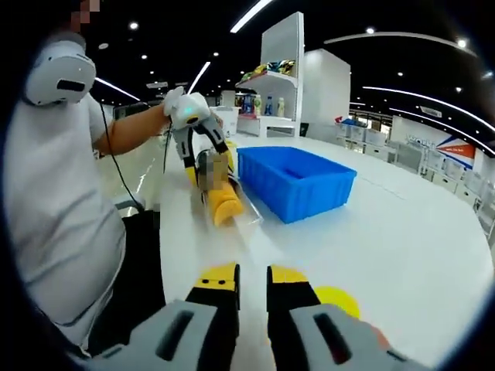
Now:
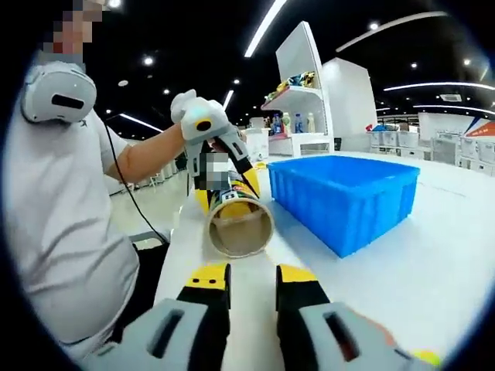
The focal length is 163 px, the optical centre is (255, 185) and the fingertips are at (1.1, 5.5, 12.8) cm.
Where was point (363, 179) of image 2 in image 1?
[309, 172]
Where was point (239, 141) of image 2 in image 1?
[218, 128]
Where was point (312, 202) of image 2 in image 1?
[267, 182]
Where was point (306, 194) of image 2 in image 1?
[263, 176]
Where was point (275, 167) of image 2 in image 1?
[243, 152]
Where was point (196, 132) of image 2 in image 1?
[184, 124]
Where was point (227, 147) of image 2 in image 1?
[209, 133]
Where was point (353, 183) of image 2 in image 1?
[301, 174]
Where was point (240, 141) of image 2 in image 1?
[219, 128]
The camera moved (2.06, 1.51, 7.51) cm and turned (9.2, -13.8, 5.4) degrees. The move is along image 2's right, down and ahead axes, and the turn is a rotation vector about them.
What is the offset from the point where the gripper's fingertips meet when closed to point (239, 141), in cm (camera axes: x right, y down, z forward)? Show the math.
Same point in image 1: (218, 128)
Lens distortion: too large to triangulate
Depth ~ 27.1 cm
Right of the camera ~ -2.8 cm
Down from the camera ~ -7.6 cm
Offset = (right, down, depth) - fingertips = (-2.8, -7.6, 27.1) - (1.1, 5.5, 12.8) = (-3.9, -13.1, 14.3) cm
Between the fingers? no
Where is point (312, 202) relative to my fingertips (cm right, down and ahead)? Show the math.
Same point in image 1: (267, 182)
Lens distortion: small
Without the rotation = (267, 182) rotated by (-9.2, 13.8, -5.4) degrees = (309, 206)
Parallax in y = 206 - 202 = 4 px, too small to triangulate
Depth ~ 17.9 cm
Right of the camera = (x - centre x) * depth / focal length = (312 - 255) * 17.9 / 163 = 6.3 cm
Down from the camera = (y - centre y) * depth / focal length = (202 - 185) * 17.9 / 163 = 1.9 cm
Offset = (right, down, depth) - fingertips = (6.3, 1.9, 17.9) - (1.1, 5.5, 12.8) = (5.2, -3.6, 5.1) cm
Between the fingers? no
